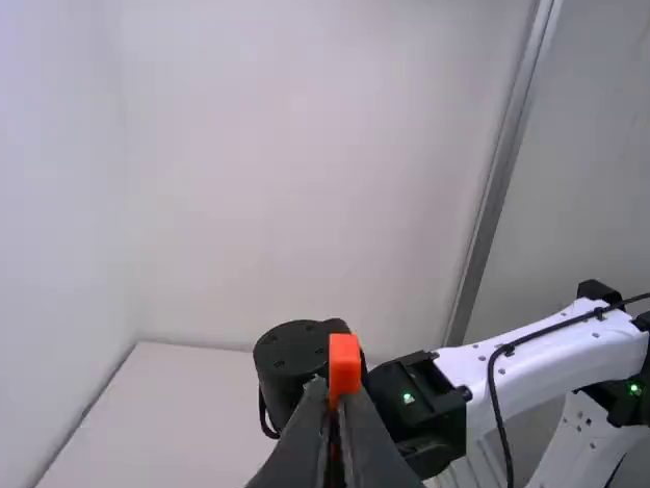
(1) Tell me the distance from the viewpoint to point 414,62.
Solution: Close to 0.800 metres.
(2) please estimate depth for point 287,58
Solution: Looks like 0.797 metres.
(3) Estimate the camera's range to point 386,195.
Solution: Estimated at 0.899 metres.
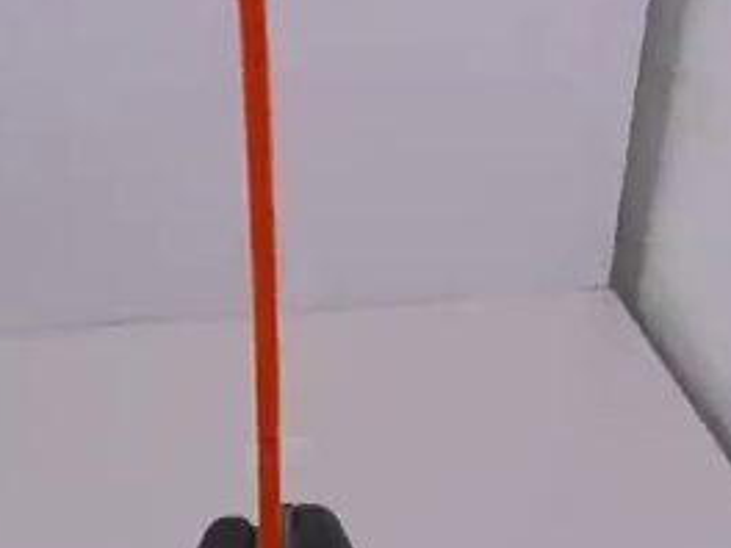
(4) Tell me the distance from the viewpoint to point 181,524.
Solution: Close to 0.719 metres.
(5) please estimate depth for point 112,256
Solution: Looks like 0.866 metres.
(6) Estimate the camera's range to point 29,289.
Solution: Estimated at 0.871 metres.
